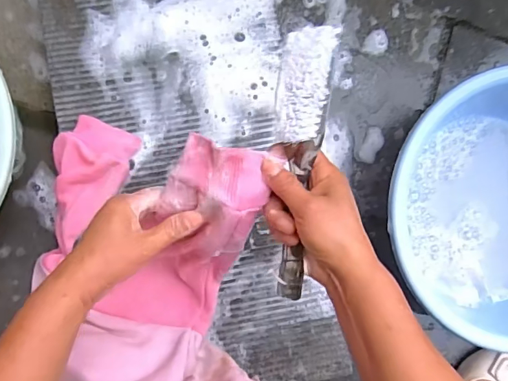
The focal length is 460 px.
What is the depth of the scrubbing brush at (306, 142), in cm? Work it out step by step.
Edge pixels: (320, 25), (280, 296)
Real size across the line of sight: about 23.2 cm
Size in the image = sqrt((320 - 280)^2 + (296 - 25)^2) = 274 px
Distance from the camera = focal length * real size / size in the image = 460 * 23.2 / 274 = 38.9 cm
